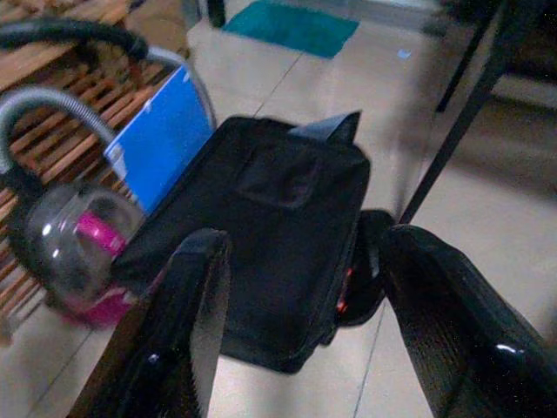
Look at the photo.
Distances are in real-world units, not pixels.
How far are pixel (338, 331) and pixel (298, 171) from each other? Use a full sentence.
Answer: In the real scene, pixel (338, 331) and pixel (298, 171) are separated by 33.3 centimetres, point to point.
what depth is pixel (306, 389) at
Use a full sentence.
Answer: In this image, the depth of pixel (306, 389) is roughly 65.5 centimetres.
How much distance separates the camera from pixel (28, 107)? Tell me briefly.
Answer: The camera sees pixel (28, 107) at a depth of 55.5 centimetres.
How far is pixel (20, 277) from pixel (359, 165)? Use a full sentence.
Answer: The vector from pixel (20, 277) to pixel (359, 165) has a length of 71.0 centimetres.
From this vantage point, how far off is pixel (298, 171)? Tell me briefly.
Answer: Pixel (298, 171) lies at roughly 70.3 centimetres from the camera.
